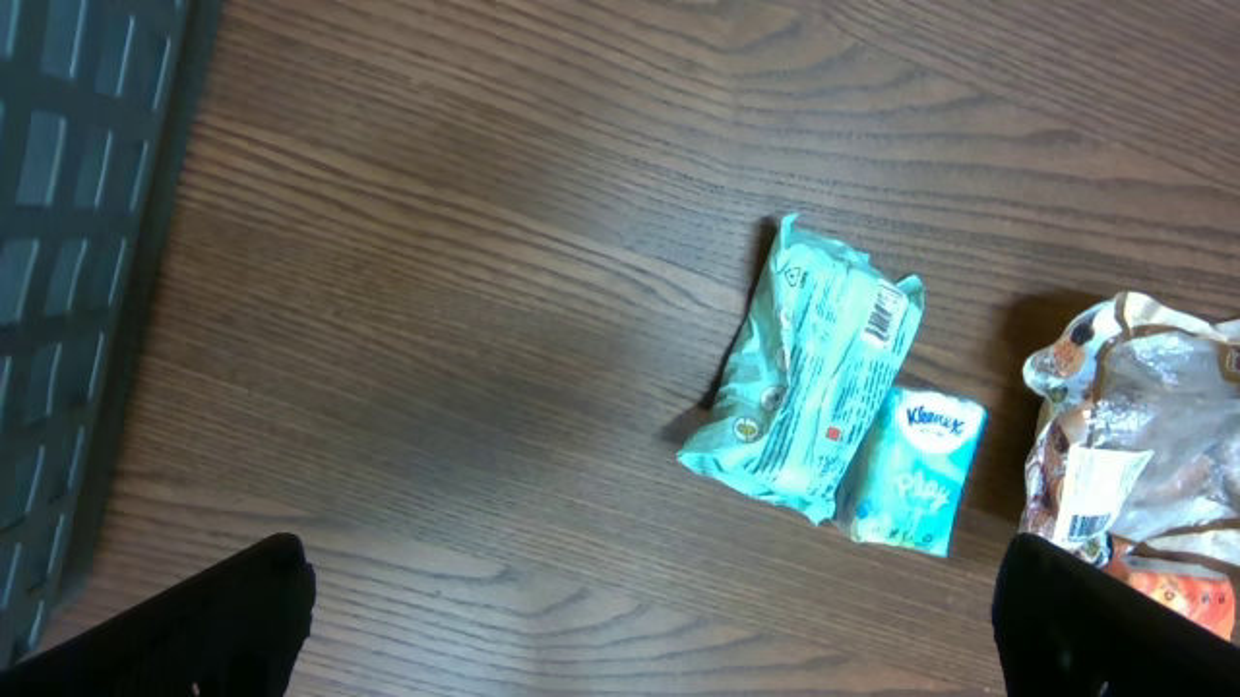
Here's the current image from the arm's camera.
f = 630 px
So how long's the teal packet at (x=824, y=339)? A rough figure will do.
around 12 cm
